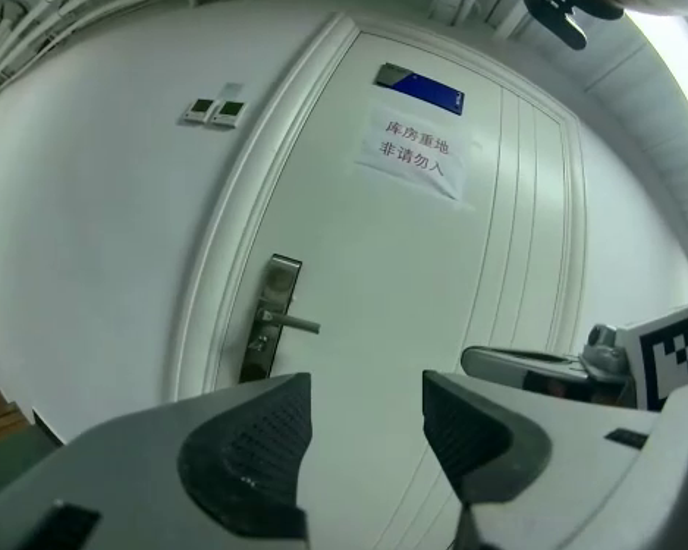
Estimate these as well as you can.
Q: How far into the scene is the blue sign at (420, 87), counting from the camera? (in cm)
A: 54.1
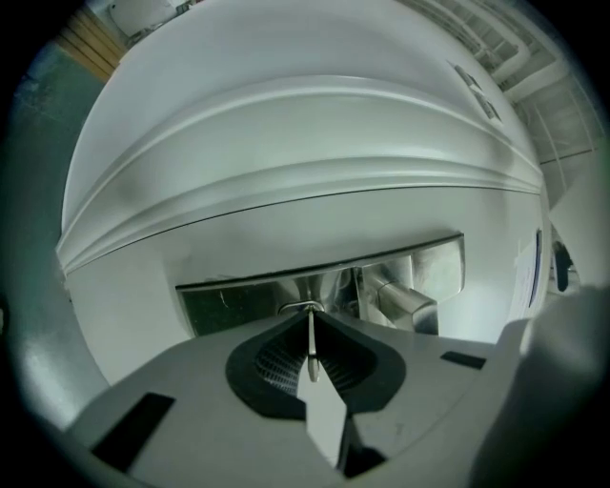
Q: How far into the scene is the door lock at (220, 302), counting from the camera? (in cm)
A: 11.0
